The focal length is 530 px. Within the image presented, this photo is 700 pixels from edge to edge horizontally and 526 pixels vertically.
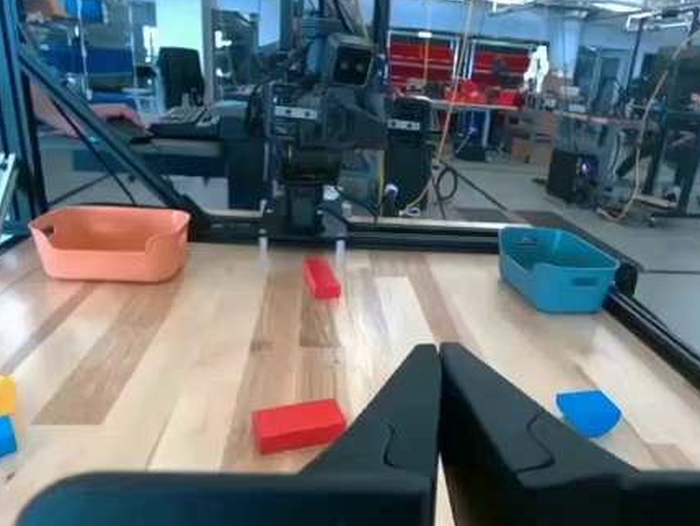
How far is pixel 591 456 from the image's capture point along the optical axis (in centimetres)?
5.9

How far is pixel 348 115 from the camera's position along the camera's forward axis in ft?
1.766

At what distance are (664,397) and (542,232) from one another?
315mm

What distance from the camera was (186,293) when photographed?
579 mm

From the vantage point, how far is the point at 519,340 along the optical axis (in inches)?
20.45

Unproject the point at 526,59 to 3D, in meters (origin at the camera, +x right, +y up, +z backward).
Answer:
(1.314, 1.510, -3.885)

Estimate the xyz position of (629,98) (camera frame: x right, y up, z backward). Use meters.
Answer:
(2.098, 1.233, -3.857)

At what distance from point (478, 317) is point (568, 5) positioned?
4095mm

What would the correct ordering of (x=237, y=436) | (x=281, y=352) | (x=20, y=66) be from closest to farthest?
(x=237, y=436) < (x=281, y=352) < (x=20, y=66)

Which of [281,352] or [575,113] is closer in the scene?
[281,352]

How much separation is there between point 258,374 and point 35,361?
18.0cm

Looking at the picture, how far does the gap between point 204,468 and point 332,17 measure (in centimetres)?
48.5

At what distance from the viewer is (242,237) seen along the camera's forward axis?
2.464 feet

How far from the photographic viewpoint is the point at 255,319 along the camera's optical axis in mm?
529

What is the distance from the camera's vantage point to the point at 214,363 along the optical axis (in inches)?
17.75

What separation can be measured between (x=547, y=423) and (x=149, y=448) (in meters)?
0.338

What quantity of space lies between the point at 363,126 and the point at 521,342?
0.878 ft

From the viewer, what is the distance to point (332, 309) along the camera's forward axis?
22.17 inches

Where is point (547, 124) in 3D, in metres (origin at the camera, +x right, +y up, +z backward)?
(1.508, 1.050, -3.963)

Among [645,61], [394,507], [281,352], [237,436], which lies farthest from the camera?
[645,61]

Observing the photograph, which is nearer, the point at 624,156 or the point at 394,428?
the point at 394,428

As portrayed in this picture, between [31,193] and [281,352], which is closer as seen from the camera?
[281,352]

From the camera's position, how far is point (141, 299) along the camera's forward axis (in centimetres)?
56.0
